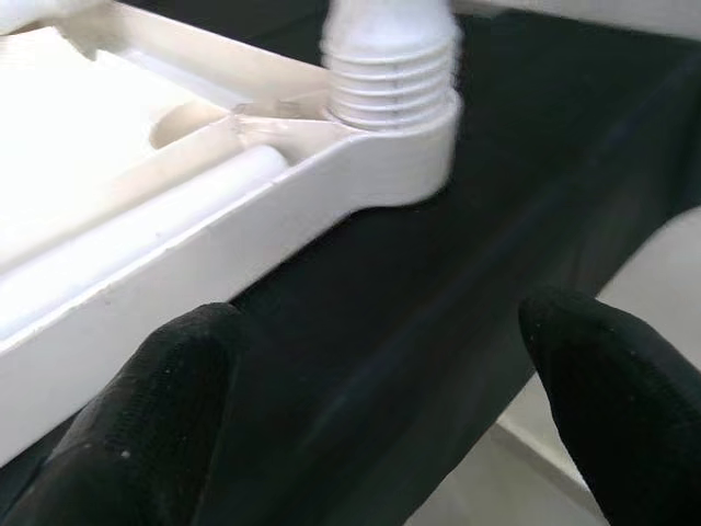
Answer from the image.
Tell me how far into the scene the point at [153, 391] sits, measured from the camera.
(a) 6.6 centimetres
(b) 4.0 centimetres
(a)
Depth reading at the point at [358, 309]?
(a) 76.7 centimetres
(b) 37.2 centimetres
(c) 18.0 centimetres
(c)
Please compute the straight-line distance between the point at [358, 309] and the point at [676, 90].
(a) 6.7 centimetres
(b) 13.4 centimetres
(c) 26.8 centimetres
(c)
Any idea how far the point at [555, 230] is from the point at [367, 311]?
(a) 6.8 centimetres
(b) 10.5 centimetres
(b)
